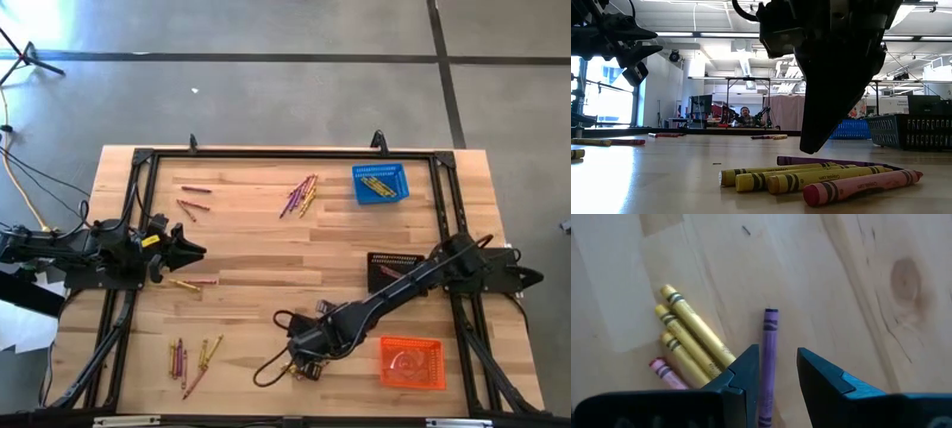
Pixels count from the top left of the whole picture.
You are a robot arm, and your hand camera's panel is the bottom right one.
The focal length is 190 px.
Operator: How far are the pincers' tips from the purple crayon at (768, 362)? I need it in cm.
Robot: 1.5 cm
